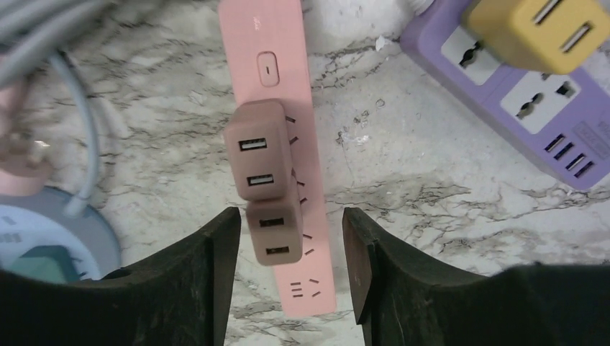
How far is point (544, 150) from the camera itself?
19.2 centimetres

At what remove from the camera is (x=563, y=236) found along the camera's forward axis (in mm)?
257

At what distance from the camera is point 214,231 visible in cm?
10.9

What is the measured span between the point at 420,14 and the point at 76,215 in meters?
0.264

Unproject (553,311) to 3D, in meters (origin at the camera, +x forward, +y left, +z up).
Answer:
(0.032, -0.026, -0.014)

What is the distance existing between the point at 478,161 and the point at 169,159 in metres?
0.224

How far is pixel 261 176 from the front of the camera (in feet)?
0.490

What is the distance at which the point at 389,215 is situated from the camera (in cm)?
24.5

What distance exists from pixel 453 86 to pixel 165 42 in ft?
0.579

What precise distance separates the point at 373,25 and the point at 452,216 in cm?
15.6

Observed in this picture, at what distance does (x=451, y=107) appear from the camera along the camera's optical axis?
21.0 centimetres

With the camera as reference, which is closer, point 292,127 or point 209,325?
point 209,325

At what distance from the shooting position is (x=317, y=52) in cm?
19.4

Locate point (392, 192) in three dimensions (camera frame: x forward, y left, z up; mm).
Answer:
(237, -64, -13)

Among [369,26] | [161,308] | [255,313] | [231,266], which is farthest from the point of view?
[255,313]

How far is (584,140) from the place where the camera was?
18.9 centimetres

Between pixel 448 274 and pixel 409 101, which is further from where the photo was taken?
pixel 409 101

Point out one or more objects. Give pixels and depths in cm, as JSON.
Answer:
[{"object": "long pink power strip", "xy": [267, 44], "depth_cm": 16.5}, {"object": "purple strip", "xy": [516, 78], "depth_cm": 17.3}, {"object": "yellow adapter", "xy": [536, 29], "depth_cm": 12.1}]
